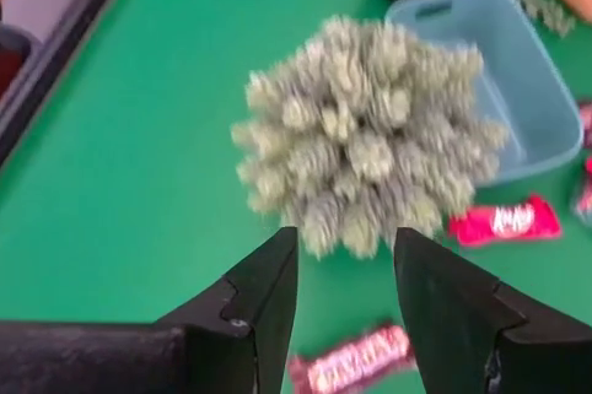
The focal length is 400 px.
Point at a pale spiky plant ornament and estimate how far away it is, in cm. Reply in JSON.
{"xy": [366, 138], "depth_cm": 19.4}
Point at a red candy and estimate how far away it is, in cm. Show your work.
Pixel: (525, 221)
Edges: (448, 227), (555, 215)
Span in pixels = √((555 - 448)² + (227 - 215)²) = 108 px
True span ≈ 8.1 cm
Depth = focal length · true span / span in pixels = 400 · 8.1 / 108 = 30.0 cm
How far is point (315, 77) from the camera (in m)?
0.201
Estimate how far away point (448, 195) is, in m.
0.205
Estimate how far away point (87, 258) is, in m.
0.319
